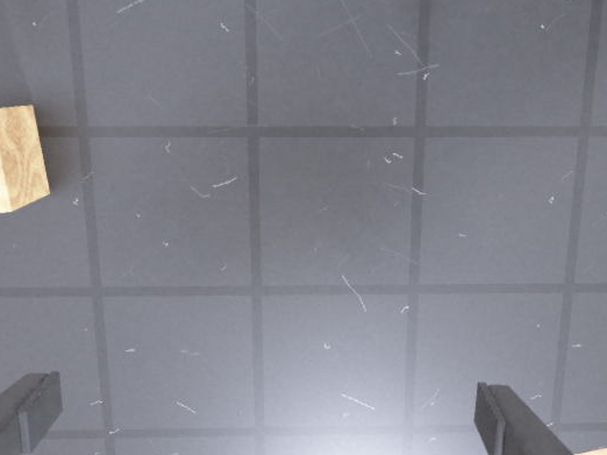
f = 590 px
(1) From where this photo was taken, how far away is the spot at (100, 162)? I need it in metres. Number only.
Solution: 0.195
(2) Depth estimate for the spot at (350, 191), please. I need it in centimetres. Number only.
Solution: 19.8
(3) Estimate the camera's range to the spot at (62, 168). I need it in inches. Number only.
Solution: 7.7
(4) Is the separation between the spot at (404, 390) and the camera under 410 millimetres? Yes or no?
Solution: Yes.
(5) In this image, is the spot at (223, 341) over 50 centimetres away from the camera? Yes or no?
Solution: No.
